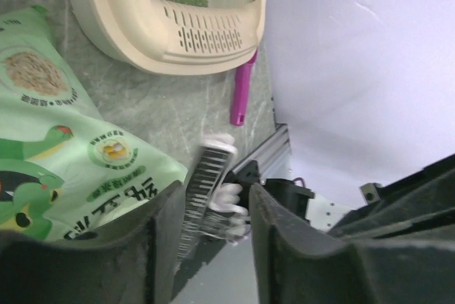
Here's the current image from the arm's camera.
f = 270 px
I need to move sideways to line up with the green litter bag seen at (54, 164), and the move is 4.6 inches to the left.
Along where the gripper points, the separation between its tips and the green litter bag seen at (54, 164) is 1.3 inches.
